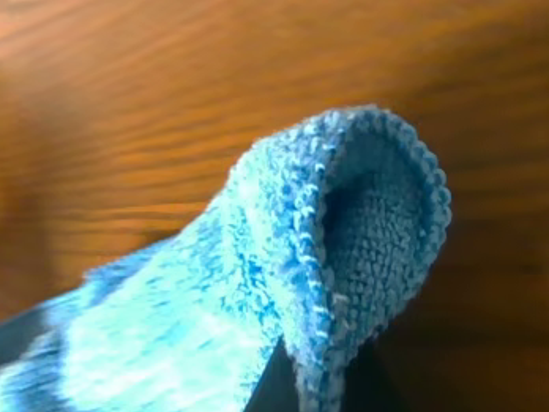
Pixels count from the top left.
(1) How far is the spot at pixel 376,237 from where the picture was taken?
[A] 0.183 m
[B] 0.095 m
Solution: [B]
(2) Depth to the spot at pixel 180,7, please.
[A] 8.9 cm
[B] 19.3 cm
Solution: [B]
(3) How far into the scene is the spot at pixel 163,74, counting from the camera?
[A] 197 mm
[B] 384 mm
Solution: [A]
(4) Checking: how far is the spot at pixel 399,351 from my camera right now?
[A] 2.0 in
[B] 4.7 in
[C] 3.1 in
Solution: [B]
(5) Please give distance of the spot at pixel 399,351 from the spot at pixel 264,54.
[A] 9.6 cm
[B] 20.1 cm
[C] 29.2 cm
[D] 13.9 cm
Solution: [A]
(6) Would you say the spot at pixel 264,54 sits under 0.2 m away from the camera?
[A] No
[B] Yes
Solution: [B]
